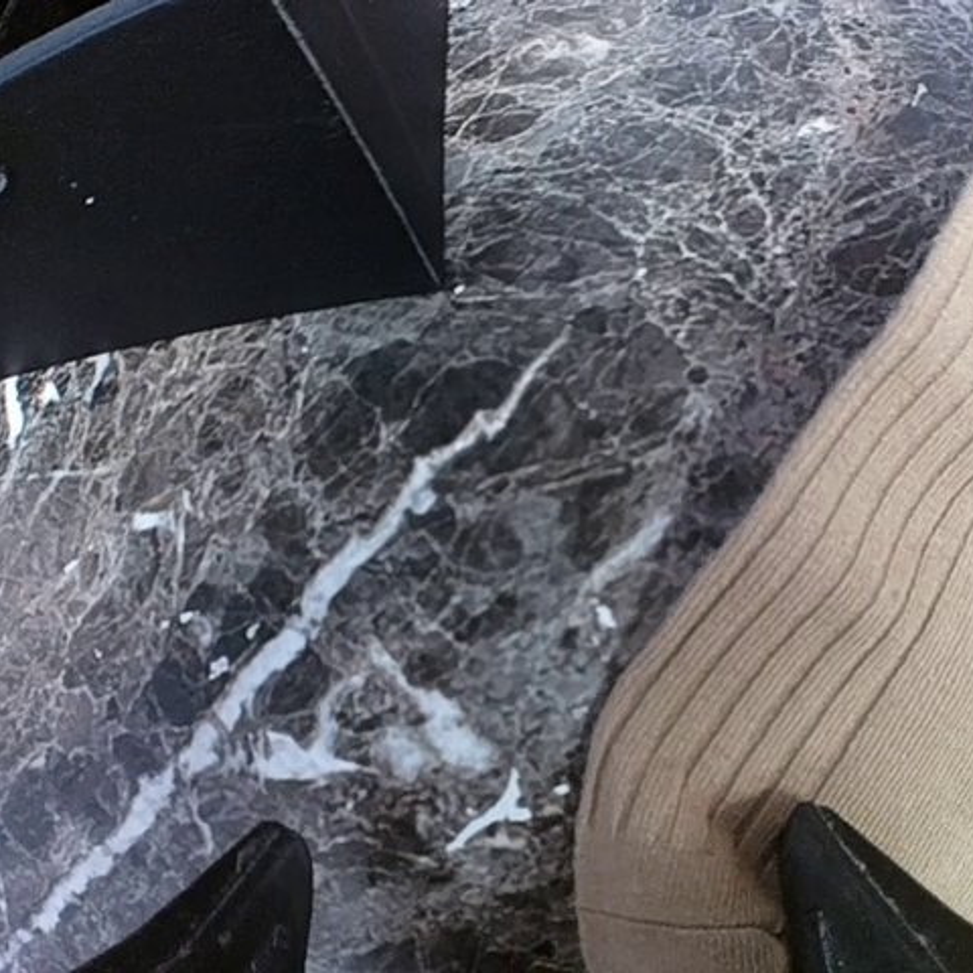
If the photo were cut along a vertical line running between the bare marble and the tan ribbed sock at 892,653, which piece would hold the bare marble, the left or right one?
Left.
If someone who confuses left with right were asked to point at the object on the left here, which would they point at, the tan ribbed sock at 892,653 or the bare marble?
The tan ribbed sock.
